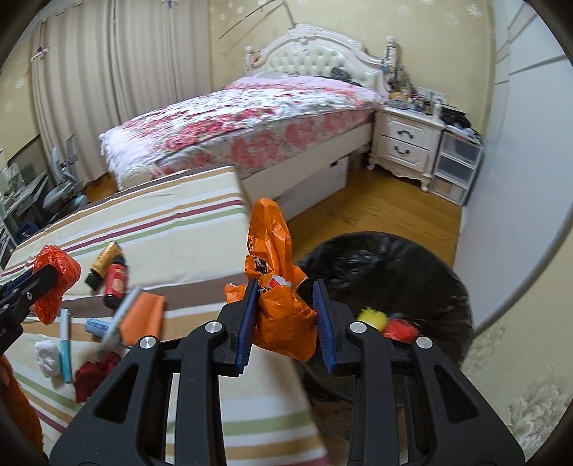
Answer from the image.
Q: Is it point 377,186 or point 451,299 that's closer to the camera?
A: point 451,299
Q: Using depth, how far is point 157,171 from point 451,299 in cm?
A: approx. 72 cm
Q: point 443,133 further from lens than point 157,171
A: yes
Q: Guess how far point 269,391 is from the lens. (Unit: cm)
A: approx. 13 cm
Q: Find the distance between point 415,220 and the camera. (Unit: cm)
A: approx. 122 cm
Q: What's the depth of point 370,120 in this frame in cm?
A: approx. 143 cm
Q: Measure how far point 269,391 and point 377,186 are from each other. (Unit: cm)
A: approx. 160 cm
